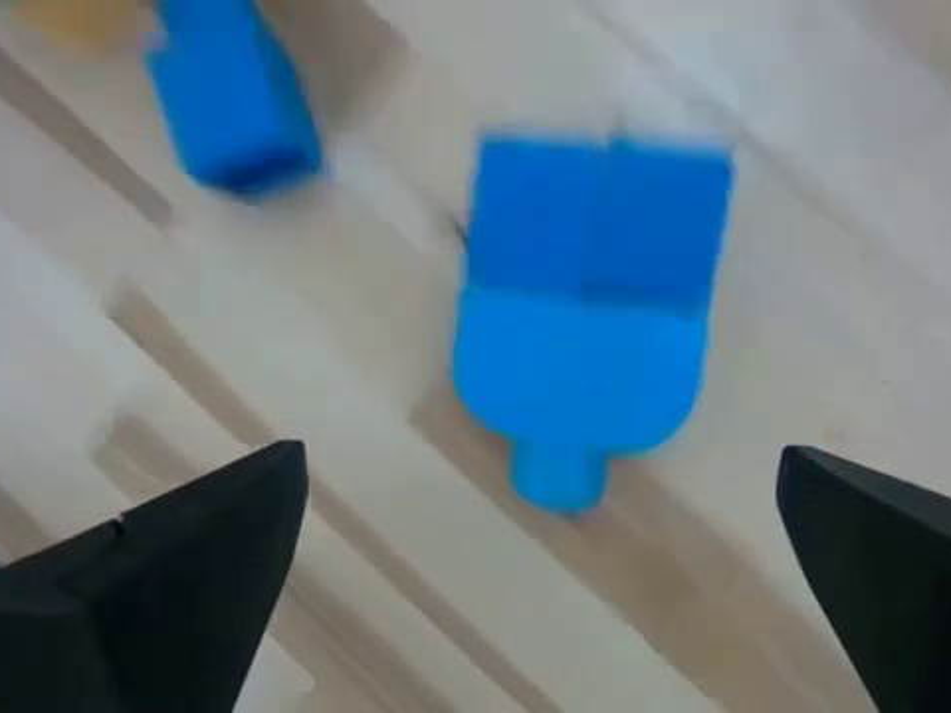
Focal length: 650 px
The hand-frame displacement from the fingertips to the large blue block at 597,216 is 17 mm right, 33 mm up and 64 mm forward.
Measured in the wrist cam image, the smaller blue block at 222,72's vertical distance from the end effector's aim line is 68 mm up.
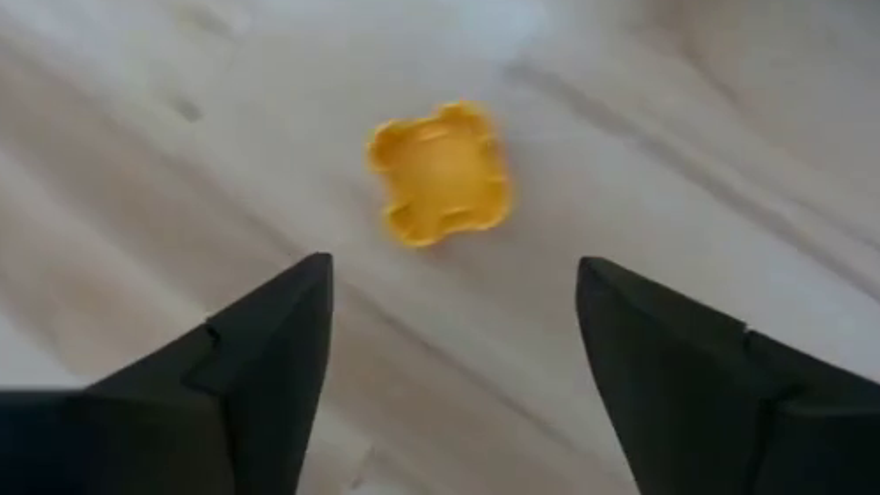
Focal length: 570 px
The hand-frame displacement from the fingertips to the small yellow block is 2 mm left, 9 mm up and 45 mm forward.
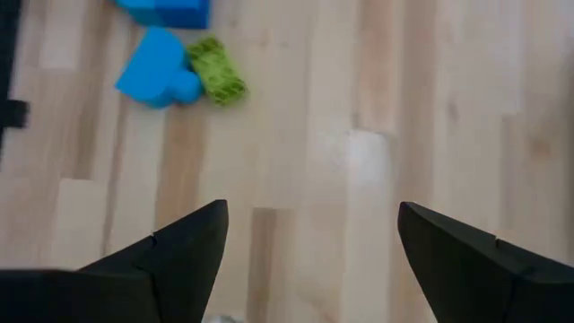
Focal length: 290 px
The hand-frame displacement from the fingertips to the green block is 66 mm left, 29 mm up and 170 mm forward.
